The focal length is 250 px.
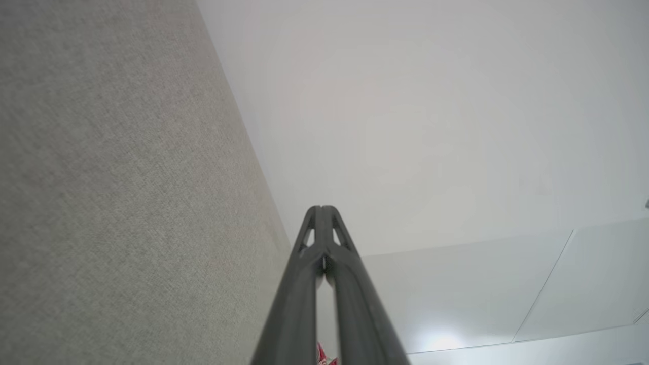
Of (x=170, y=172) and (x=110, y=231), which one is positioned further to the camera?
(x=170, y=172)

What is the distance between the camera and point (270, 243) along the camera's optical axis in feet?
1.354

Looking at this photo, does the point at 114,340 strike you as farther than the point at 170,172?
No

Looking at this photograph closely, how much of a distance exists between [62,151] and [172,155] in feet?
0.276

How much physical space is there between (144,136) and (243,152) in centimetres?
17.6

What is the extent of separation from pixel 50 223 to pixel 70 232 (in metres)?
0.011

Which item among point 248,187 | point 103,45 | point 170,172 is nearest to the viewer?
point 103,45

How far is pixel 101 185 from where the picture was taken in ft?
0.495

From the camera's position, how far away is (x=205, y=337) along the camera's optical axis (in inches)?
8.77

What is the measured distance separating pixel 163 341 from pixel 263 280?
18.0cm

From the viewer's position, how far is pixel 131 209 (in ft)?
0.554

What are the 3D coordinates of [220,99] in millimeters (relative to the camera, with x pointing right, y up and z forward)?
(-135, 96, 327)

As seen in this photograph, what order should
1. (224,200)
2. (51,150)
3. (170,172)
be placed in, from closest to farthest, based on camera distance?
(51,150)
(170,172)
(224,200)

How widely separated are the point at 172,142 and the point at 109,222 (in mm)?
87

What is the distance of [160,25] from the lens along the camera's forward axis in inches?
9.02

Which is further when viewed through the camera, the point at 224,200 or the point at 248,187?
the point at 248,187

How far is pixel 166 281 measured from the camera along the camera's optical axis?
0.618 ft

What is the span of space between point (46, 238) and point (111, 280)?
4.6 cm

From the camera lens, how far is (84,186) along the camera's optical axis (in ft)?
0.464

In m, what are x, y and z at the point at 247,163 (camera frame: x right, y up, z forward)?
(-0.114, 0.014, 0.377)

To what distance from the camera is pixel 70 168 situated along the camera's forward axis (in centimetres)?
13.5

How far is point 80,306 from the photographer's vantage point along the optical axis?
0.132 m

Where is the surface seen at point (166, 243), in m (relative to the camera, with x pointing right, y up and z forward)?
(-0.123, -0.056, 0.193)
